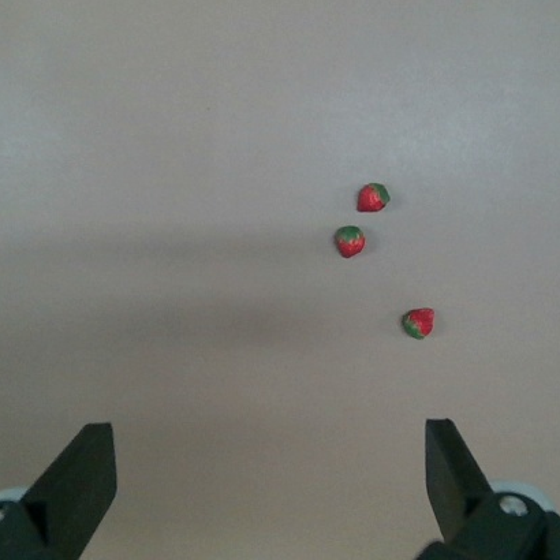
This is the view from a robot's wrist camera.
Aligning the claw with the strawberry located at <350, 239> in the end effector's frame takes 6.4 cm right and 0.4 cm up.
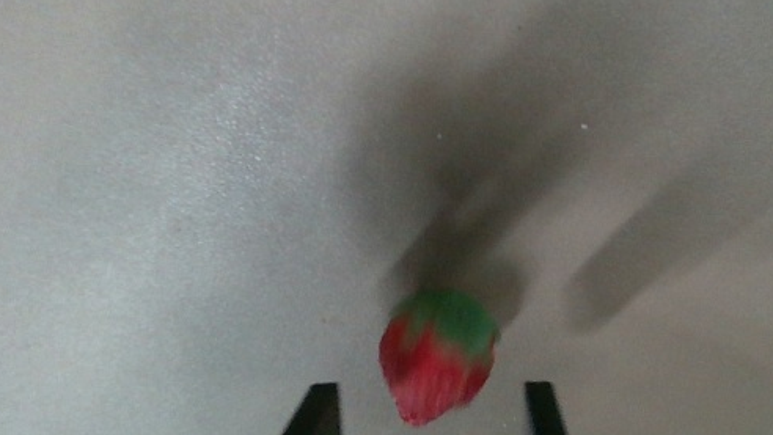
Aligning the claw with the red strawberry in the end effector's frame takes 0.2 cm right and 1.6 cm up.
